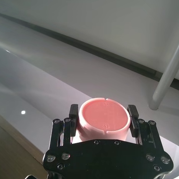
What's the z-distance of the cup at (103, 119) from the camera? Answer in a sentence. From where the picture was taken, the cup at (103, 119) is about 6.2 in away.
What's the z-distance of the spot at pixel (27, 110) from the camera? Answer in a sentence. From where the picture was taken, the spot at pixel (27, 110) is about 55.7 in away.
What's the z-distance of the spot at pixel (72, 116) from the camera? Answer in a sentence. From where the picture was taken, the spot at pixel (72, 116) is about 6.3 in away.
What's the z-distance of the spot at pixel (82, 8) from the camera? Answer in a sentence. From where the picture was taken, the spot at pixel (82, 8) is about 38.3 in away.
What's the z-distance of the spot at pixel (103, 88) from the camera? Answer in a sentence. From where the picture was taken, the spot at pixel (103, 88) is about 33.4 in away.
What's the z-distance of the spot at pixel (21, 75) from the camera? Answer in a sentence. From where the picture was taken, the spot at pixel (21, 75) is about 46.8 in away.
